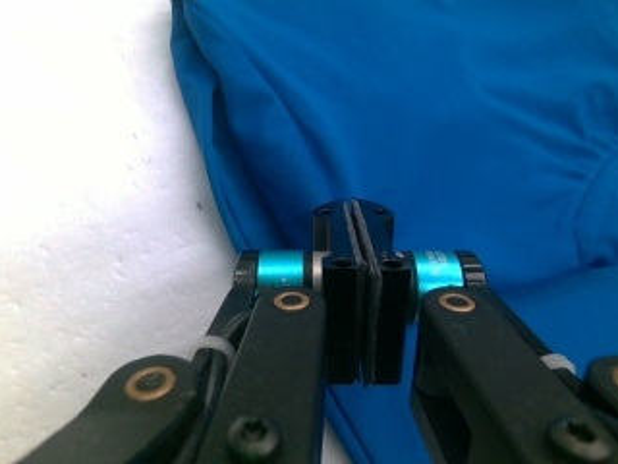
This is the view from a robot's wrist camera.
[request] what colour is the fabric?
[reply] The fabric is blue.
[request] Which one is less deep in the scene, the spot at pixel (489, 178) or the spot at pixel (362, 263)?
[reply] spot at pixel (362, 263)
[request] what's the real distance the spot at pixel (263, 58) to the blue cloth at (483, 116)
(Unit: meters)
[reply] 0.094
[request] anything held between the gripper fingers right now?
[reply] nothing visible, jaws look closed
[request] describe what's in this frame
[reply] A black two-jaw gripper with its fingers together is over smooth, slightly wrinkled fabric, with a pale speckled surface on the left.
[request] Taking depth into account, what's the distance between the spot at pixel (182, 275) and the spot at pixel (362, 263) in meters?
[reply] 0.055
[request] Which is nearer in depth, the blue cloth at (483, 116) or the spot at pixel (182, 275)?
[reply] spot at pixel (182, 275)
